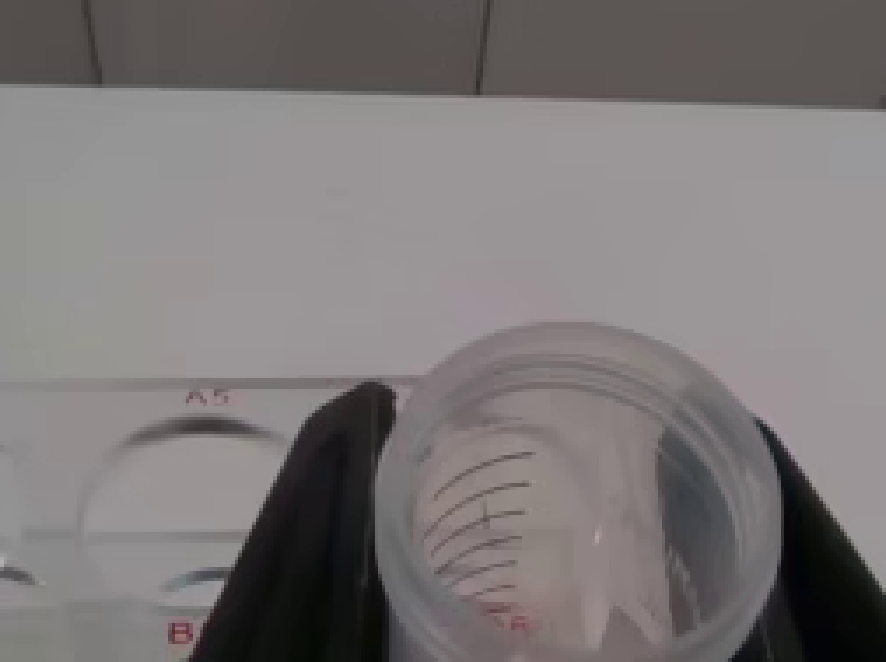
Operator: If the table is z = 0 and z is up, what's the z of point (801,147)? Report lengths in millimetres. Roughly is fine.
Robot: Its height is 0 mm.
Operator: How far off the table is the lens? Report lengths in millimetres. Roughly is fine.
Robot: The camera is at 184 mm.
